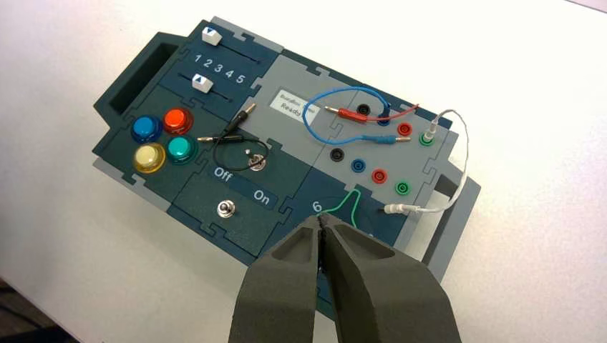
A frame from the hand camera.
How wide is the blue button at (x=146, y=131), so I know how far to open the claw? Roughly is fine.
0.03 meters.
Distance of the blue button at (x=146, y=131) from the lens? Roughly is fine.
0.31 meters.
